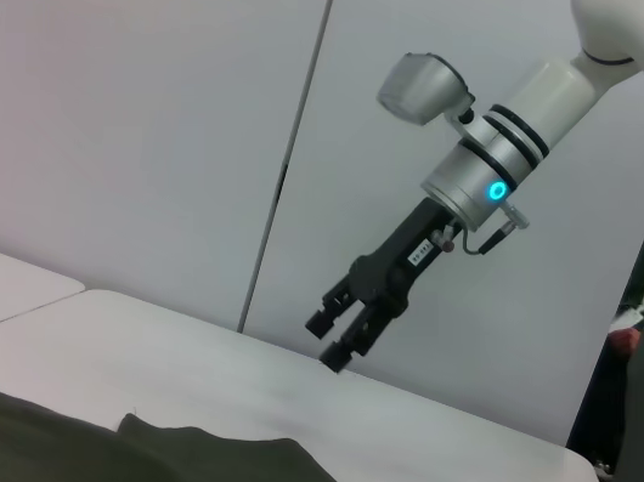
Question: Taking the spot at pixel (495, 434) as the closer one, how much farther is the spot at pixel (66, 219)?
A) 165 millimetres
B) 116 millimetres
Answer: B

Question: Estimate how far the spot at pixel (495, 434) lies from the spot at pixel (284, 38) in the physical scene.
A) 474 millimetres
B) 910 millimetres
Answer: A

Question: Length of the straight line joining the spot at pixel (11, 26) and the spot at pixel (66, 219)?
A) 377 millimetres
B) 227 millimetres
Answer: B

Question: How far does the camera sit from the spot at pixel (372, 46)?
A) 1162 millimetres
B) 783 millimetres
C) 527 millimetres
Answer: B

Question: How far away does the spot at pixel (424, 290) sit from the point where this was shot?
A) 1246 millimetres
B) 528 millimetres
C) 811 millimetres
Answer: C

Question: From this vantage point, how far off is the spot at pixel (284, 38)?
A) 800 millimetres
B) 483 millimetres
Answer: A

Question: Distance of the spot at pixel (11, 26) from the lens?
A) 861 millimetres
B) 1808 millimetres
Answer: A

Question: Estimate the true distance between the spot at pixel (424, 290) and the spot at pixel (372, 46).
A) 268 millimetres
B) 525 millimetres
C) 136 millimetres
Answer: A

